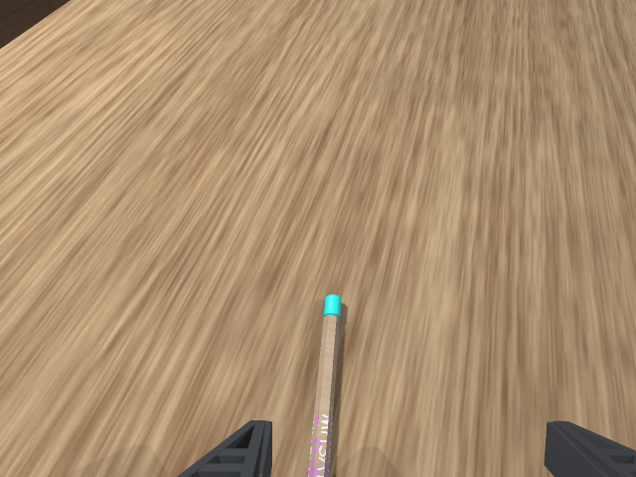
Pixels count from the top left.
Estimate the distance from the camera to the pencil at (325, 390). Use a full sentence.
Answer: The range from the camera to the pencil at (325, 390) is 15.2 centimeters.
The surface at (547, 150) — depth? Use a full sentence.
Answer: In camera coordinates, the surface at (547, 150) has a depth of 24.9 centimeters.
how far behind the surface at (397, 127), depth-wise, is the surface at (18, 23)? Use a full sentence.
Answer: The range offset of the surface at (18, 23) beyond the surface at (397, 127) is 145.8 centimeters.
Is it the surface at (40, 278) or the surface at (426, 124) that's farther from the camera? Use a full sentence.
Answer: Ranking the surface at (40, 278) and the surface at (426, 124) by depth, the farther comes out as the surface at (426, 124).
Is the surface at (99, 70) in excess of 20 centimeters from the lens?
Answer: yep
